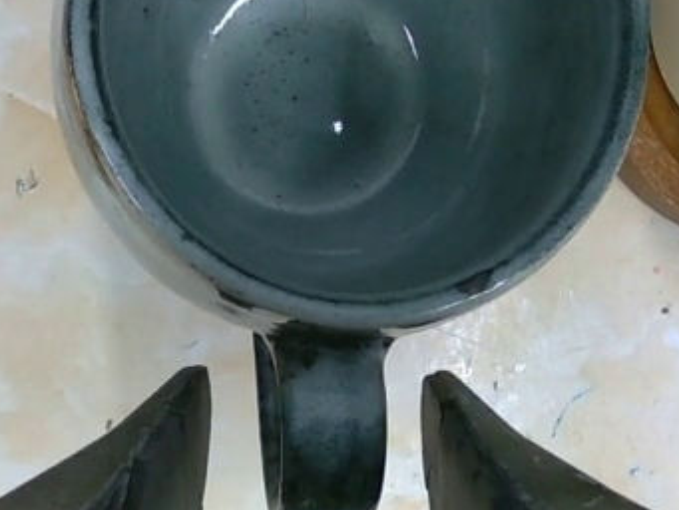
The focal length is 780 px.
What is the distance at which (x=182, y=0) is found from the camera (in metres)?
0.12

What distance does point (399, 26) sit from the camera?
0.13 m

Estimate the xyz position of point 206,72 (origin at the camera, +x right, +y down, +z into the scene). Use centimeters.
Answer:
(-2.2, -3.0, 12.8)

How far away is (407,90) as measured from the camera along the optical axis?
0.428 feet

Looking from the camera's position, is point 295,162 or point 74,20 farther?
point 295,162

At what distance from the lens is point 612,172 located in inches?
4.29

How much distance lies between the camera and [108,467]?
0.10 m

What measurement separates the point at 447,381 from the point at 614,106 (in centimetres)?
5.4

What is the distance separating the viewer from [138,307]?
0.637 ft

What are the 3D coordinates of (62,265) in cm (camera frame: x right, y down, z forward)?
(-6.9, 0.3, 19.0)

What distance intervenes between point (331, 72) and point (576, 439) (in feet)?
0.45

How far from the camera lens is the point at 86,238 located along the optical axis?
0.19 m

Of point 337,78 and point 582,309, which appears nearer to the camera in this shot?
point 337,78

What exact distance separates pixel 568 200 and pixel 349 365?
0.04 meters

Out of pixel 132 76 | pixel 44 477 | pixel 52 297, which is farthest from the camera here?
pixel 52 297

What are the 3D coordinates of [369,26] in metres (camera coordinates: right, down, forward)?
(0.005, -0.037, 0.129)

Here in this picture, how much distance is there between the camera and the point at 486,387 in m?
0.21

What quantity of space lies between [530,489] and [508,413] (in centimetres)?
12.7

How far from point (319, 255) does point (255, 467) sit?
9.9 centimetres

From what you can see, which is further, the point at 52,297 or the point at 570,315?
the point at 570,315

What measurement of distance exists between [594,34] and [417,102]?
30 mm

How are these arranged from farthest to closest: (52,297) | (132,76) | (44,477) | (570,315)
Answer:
(570,315)
(52,297)
(132,76)
(44,477)

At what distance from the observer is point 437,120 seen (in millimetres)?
129
